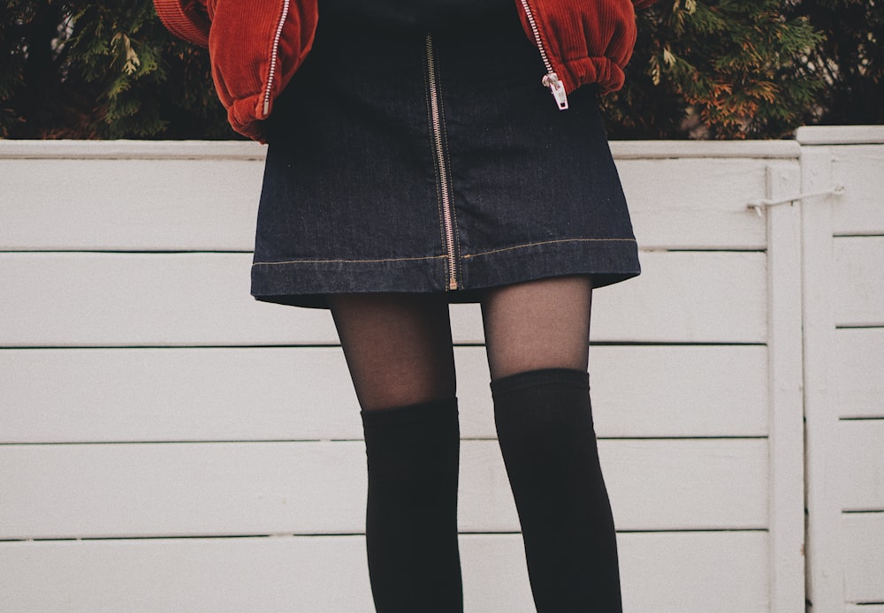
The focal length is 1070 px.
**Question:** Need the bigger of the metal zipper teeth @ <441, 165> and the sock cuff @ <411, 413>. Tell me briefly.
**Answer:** Looks like the metal zipper teeth.

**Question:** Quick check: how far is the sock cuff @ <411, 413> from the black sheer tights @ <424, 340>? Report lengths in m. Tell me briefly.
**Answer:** Best guess: 0.10 m.

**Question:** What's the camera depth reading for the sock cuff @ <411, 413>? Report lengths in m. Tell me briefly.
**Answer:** Maybe 1.36 m.

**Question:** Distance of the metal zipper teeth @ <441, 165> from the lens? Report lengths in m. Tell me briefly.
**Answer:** I'd estimate 1.33 m.

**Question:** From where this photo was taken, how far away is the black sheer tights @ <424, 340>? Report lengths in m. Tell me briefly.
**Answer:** I'd estimate 1.39 m.

